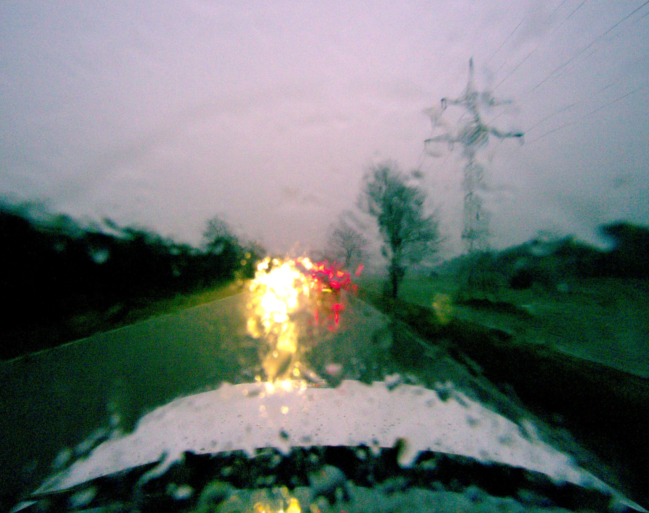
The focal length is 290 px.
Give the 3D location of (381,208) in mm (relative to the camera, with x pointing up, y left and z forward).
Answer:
(3692, -4430, 23263)

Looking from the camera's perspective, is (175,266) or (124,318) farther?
(175,266)

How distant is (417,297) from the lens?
7763mm

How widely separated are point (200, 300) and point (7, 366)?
34.9 ft

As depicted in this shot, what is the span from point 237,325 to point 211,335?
4.68 ft

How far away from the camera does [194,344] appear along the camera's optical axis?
5925 mm

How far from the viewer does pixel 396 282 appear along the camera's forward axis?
24978 mm

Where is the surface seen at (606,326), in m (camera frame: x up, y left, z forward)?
(-5.69, -22.89, 24.24)

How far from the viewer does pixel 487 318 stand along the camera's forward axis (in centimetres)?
2898

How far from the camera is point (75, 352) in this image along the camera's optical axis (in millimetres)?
5315

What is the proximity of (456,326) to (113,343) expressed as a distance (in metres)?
7.86

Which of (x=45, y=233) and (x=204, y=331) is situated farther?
(x=45, y=233)

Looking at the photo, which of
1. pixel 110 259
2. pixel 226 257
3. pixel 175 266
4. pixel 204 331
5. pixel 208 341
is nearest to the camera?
pixel 208 341

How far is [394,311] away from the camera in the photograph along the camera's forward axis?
34.6ft

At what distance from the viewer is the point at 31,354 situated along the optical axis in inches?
205

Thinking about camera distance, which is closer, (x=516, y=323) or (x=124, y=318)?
(x=124, y=318)

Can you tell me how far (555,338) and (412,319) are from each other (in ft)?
58.5

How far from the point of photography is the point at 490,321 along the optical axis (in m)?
27.0

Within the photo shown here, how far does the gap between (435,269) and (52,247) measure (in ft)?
47.7

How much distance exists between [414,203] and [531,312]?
73.0 ft

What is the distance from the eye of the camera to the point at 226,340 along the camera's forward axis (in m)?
6.45

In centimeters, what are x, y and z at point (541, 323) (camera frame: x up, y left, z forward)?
(-589, -1923, 2625)

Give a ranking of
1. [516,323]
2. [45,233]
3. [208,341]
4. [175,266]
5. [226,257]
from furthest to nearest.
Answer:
1. [226,257]
2. [516,323]
3. [175,266]
4. [45,233]
5. [208,341]
